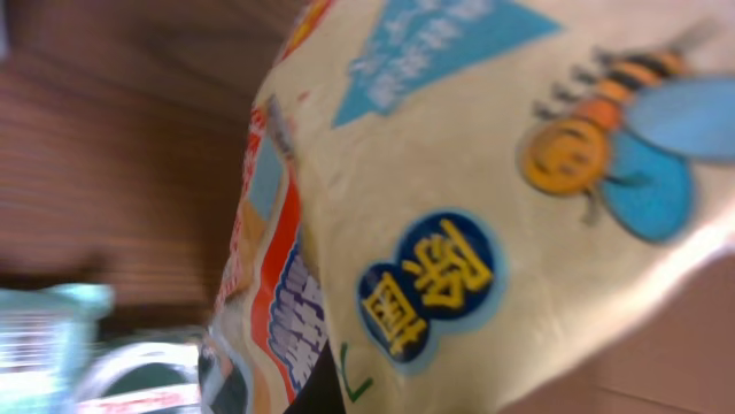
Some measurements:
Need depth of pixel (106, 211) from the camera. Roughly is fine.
20 centimeters
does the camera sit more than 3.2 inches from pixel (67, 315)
Yep
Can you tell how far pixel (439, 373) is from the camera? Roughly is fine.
6 centimeters
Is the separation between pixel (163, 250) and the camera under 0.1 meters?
Nope
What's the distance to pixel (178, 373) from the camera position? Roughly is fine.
20 centimeters
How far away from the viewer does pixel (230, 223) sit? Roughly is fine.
25 centimeters
